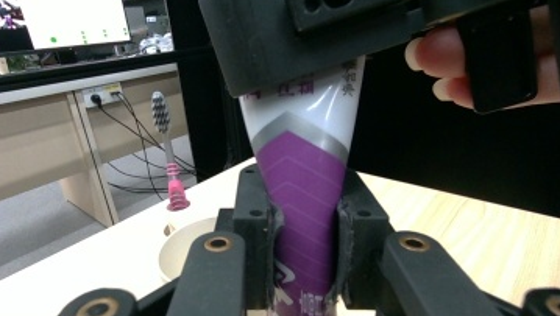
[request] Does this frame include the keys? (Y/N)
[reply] N
